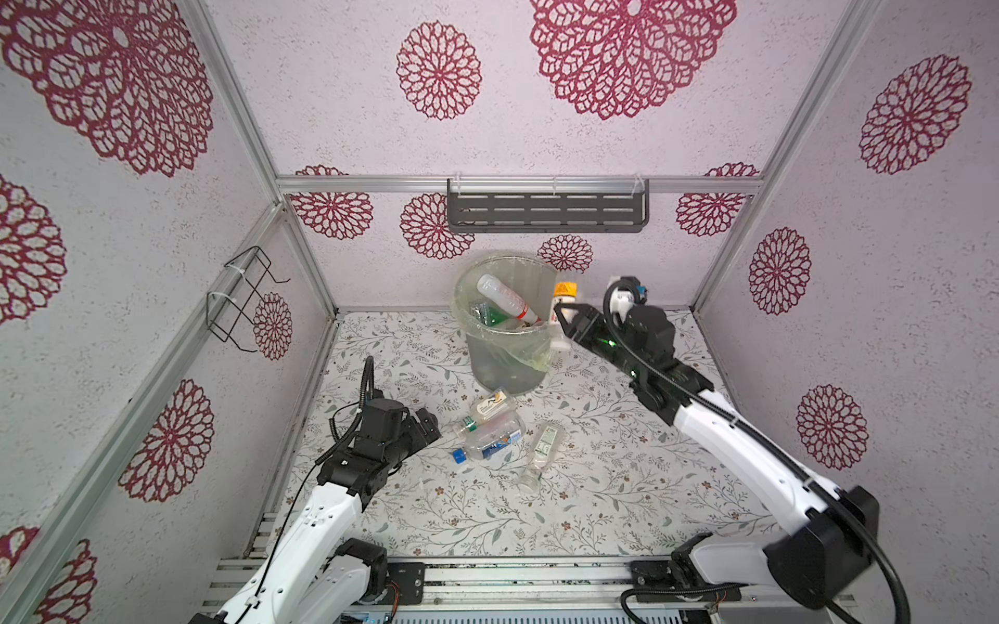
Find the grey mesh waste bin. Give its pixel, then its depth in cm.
(500, 372), 103.3 cm
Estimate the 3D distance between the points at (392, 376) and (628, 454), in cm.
65.2
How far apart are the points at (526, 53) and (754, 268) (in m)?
0.77
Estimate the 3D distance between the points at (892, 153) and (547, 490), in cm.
89.2
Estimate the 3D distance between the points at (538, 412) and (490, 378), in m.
0.15
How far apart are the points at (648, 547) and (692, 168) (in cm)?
87.6
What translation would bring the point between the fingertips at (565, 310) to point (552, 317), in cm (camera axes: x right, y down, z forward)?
-2.8, 1.5, -2.0
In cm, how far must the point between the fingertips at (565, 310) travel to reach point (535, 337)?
9.4
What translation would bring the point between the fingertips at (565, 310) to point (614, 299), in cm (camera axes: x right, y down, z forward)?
7.1, -1.2, -8.0
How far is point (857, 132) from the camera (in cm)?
72.7
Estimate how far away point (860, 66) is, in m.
0.73
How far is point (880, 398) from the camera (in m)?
0.69
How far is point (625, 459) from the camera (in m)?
0.92
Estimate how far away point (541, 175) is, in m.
0.94
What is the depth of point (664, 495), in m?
0.87
